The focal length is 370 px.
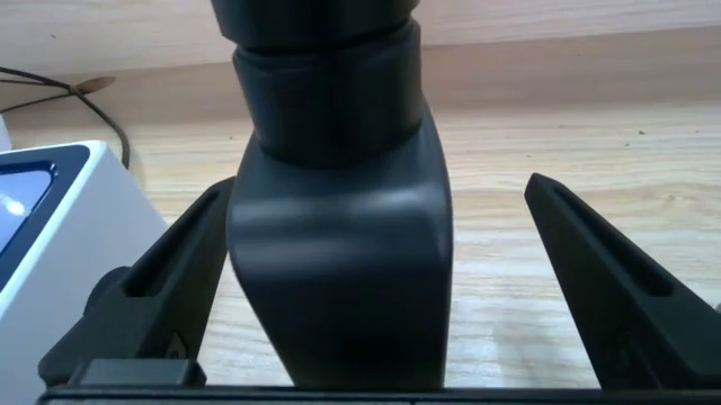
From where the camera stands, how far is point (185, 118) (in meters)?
0.31

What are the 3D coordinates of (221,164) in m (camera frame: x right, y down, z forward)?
(-0.095, -0.026, 0.253)

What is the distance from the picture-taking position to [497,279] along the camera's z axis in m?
0.16

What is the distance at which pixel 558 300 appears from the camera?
0.15 meters

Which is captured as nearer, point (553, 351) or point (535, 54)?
point (553, 351)

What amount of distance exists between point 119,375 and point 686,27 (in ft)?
1.40

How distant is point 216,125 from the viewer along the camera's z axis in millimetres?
296

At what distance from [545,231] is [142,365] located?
0.11 metres

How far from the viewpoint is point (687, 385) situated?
61mm

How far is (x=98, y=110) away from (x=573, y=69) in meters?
0.41

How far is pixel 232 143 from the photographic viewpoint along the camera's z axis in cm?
27.1

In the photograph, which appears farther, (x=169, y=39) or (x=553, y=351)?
(x=169, y=39)

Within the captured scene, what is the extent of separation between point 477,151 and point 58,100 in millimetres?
429

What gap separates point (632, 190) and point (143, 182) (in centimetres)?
29.3

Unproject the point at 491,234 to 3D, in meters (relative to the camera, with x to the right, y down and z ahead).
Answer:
(0.062, 0.015, 0.175)

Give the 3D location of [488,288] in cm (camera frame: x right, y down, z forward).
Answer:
(5.4, 3.6, 15.5)

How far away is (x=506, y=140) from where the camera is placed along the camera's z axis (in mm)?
228

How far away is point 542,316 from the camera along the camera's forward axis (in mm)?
143

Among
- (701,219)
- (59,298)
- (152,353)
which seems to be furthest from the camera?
(701,219)

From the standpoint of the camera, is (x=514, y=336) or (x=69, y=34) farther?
(x=69, y=34)

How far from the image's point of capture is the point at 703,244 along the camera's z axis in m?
0.16

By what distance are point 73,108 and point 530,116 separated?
1.373ft

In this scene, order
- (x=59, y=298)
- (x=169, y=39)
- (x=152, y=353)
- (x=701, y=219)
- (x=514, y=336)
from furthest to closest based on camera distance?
(x=169, y=39)
(x=701, y=219)
(x=514, y=336)
(x=59, y=298)
(x=152, y=353)
